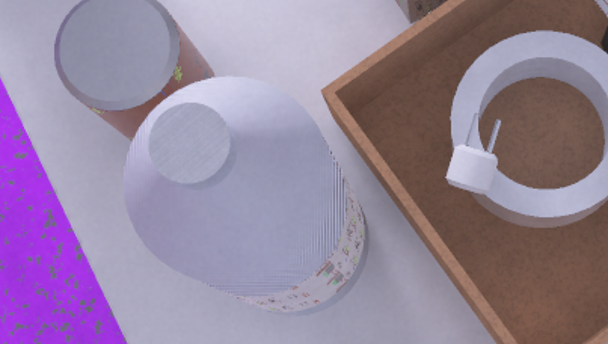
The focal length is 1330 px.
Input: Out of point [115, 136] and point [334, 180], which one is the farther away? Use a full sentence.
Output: Given point [115, 136] and point [334, 180], the farther one from the lens is point [115, 136].
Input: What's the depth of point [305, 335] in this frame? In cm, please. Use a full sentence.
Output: Measured from the camera, point [305, 335] is 78.2 cm away.
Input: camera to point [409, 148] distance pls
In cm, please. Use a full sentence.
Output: From the viewpoint of this photo, point [409, 148] is 79.0 cm away.
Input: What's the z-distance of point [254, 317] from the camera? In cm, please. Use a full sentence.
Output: Measured from the camera, point [254, 317] is 78.7 cm away.
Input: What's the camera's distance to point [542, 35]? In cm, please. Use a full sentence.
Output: Relative to the camera, point [542, 35] sits at a depth of 74.3 cm.
